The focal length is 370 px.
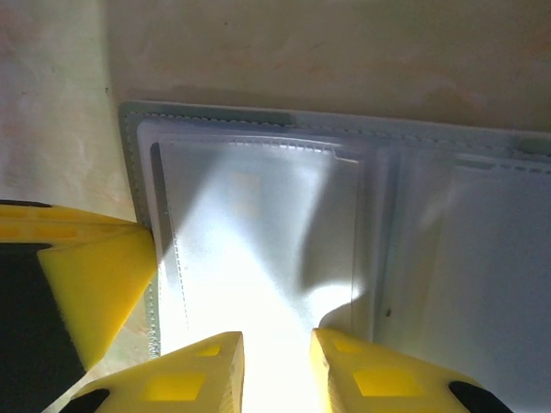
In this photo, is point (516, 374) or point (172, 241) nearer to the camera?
point (516, 374)

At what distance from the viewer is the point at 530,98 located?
0.06m

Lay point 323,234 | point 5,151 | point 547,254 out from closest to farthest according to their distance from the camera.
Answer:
point 547,254 < point 323,234 < point 5,151

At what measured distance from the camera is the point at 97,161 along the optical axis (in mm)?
130

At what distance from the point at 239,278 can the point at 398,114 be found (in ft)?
0.21

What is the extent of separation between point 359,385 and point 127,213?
97mm

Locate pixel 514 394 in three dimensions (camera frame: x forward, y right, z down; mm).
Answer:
(80, 53, 41)

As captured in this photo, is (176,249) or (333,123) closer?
(333,123)

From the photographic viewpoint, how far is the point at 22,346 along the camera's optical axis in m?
0.08

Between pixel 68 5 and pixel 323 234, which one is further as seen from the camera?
pixel 68 5

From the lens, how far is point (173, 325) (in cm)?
13.7

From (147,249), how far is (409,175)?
0.08 meters

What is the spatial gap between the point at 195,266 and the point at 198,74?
2.28 inches

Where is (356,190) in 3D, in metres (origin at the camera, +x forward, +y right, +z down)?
(0.082, 0.018, -0.004)

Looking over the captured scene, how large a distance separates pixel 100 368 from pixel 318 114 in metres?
0.18

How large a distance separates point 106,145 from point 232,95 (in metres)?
0.06

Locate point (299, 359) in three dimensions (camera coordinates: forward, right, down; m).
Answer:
(0.111, 0.007, 0.047)

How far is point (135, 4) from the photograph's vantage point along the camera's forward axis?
98 millimetres

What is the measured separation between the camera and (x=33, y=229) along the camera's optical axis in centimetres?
9.5

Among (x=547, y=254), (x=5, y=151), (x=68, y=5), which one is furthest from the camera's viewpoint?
(x=5, y=151)

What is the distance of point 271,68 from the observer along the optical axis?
8.4cm

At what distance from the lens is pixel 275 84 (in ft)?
0.28

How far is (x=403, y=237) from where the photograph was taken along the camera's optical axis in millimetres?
81
